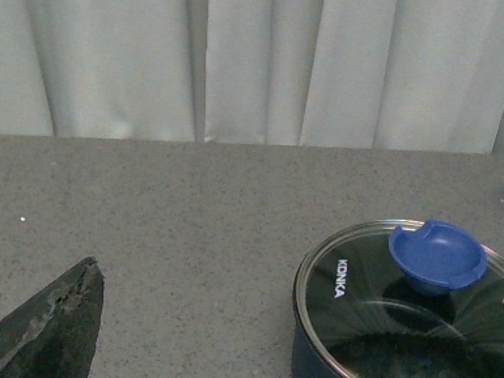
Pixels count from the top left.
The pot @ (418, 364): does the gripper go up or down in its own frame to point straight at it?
down
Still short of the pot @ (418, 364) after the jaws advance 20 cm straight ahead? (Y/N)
N
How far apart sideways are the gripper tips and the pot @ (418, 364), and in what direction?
right: 8.2 cm
